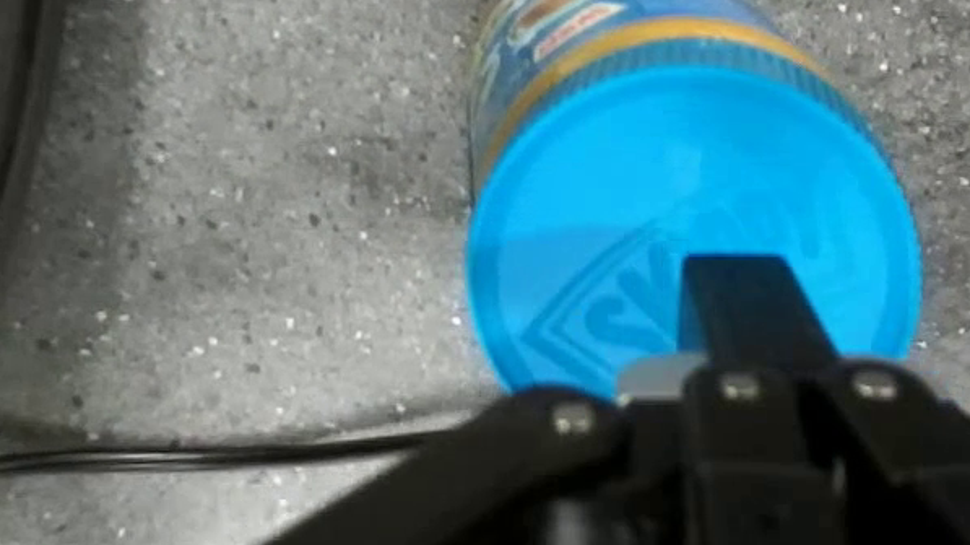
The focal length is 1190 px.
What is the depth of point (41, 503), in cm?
35.1
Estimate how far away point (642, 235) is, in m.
0.187
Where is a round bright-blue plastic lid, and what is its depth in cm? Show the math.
Position in the image: (678, 204)
Edge pixels: (467, 253), (902, 193)
Span in pixels = √((902 - 467)² + (253 - 193)²) = 439 px
Actual span ≈ 6.8 cm
Depth = focal length · actual span / span in pixels = 1190 · 6.8 / 439 = 18.4 cm
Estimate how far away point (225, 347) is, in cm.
33.5
